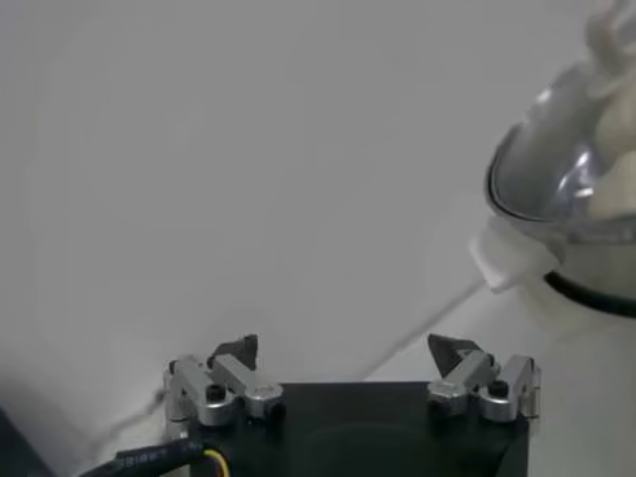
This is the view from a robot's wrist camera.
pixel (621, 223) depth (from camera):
19.4 centimeters
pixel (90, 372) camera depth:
72.5 centimeters
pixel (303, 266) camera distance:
64.6 centimeters
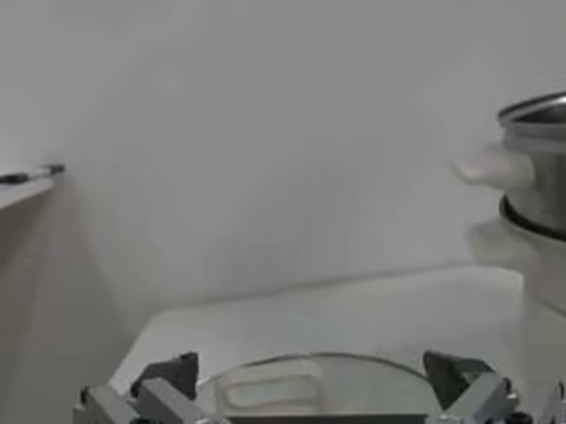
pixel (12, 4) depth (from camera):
70.6 centimeters
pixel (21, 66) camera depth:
72.3 centimeters
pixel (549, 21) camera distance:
66.9 centimeters
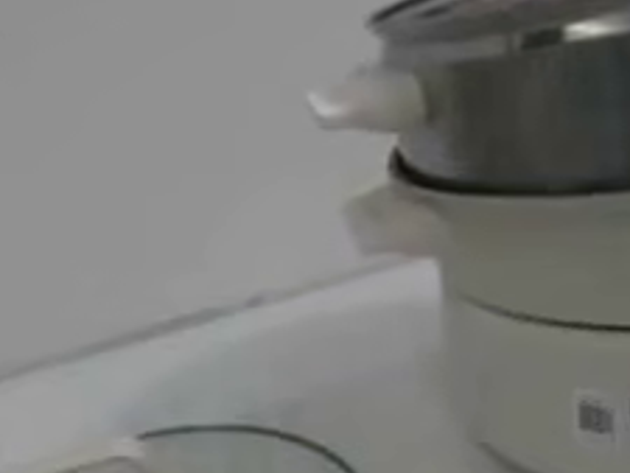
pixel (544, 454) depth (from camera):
41.7 centimeters
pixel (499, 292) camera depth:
40.9 centimeters
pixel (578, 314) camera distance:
38.4 centimeters
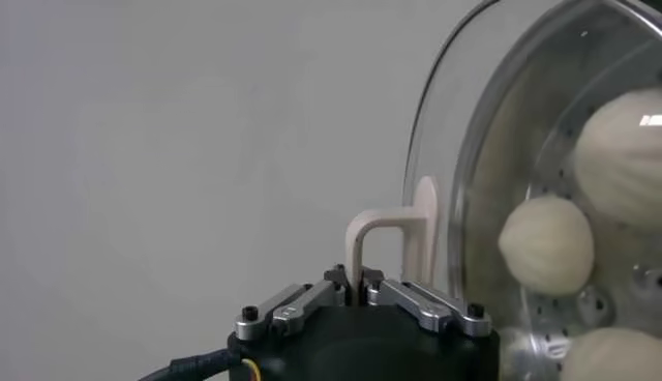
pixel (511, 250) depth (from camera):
27.5 centimeters
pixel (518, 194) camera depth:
31.5 centimeters
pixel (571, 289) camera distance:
25.2 centimeters
